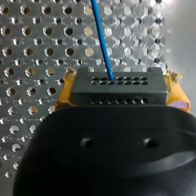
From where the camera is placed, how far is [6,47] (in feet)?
0.810

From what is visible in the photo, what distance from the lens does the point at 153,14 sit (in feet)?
0.810

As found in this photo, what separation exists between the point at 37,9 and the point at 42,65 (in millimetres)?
54

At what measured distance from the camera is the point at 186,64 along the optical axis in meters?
0.257

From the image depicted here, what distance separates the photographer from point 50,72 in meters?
0.253

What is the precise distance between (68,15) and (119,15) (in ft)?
0.167

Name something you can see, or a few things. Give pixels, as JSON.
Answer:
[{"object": "grey connector", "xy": [118, 86]}, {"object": "cable", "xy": [102, 42]}]

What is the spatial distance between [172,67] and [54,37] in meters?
0.126

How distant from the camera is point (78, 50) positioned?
25.0cm

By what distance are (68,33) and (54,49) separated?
2.2 cm

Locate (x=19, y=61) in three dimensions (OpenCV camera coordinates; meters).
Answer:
(-0.078, -0.036, 0.250)

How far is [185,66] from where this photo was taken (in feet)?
0.846

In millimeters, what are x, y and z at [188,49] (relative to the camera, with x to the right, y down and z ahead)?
(95, -51, 255)

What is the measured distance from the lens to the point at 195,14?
249 mm

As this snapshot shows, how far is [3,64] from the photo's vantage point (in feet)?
0.819
